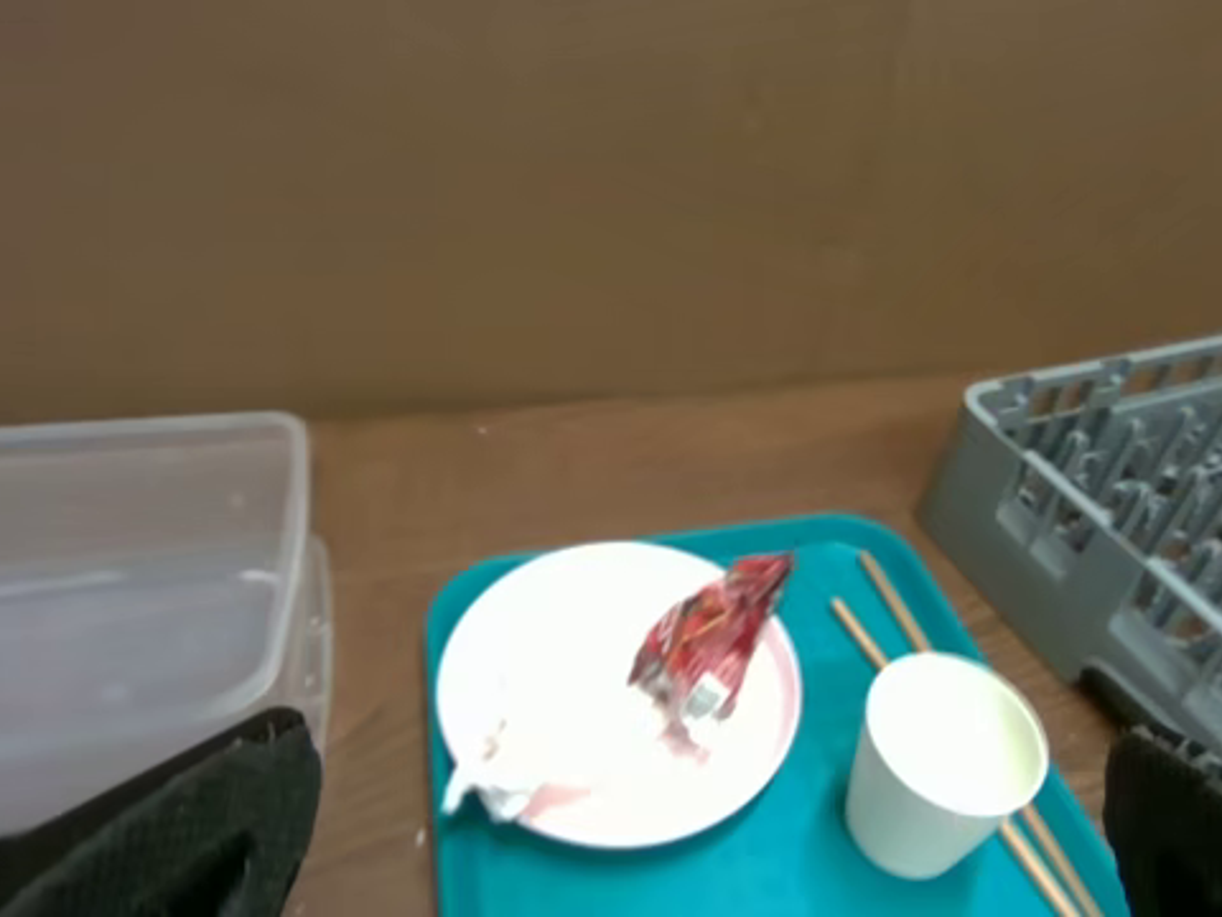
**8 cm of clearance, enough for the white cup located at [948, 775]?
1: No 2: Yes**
1

